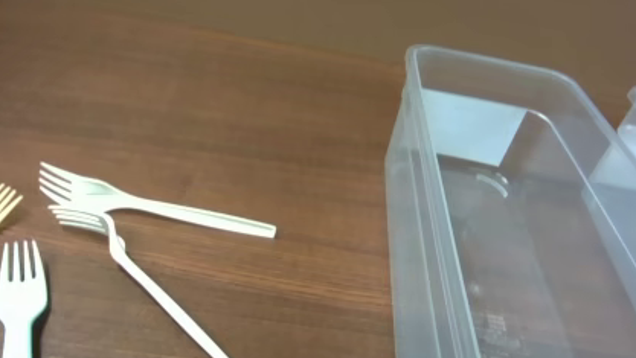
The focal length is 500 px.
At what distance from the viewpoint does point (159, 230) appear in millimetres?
322

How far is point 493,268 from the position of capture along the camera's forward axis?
354mm

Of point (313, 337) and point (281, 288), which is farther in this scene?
point (281, 288)

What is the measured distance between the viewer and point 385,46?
1.984ft

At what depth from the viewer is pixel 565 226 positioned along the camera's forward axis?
1.245 ft

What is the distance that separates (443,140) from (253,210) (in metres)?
0.180

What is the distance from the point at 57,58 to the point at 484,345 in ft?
1.501

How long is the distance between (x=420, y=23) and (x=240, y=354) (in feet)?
1.487

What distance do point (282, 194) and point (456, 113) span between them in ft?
0.522

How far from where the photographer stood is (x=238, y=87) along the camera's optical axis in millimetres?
499

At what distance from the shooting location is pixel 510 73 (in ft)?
1.305

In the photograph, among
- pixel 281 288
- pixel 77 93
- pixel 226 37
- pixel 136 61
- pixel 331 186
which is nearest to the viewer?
pixel 281 288

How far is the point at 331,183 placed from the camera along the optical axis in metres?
0.399

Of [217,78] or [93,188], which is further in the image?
[217,78]

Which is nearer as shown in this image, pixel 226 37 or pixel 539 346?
pixel 539 346

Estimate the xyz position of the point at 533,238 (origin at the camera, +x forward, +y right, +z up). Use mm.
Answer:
(391, 165, -47)

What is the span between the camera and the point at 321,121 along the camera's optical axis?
476 millimetres

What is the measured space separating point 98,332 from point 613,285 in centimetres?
33.3

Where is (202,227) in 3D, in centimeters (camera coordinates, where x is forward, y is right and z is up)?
(33.1, -7.9, -3.3)

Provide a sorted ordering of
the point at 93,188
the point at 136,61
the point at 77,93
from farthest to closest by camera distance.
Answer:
1. the point at 136,61
2. the point at 77,93
3. the point at 93,188

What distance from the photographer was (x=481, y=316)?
316mm

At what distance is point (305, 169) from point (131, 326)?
0.639ft

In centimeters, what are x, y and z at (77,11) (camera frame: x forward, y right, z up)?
(57.6, -28.3, 19.7)
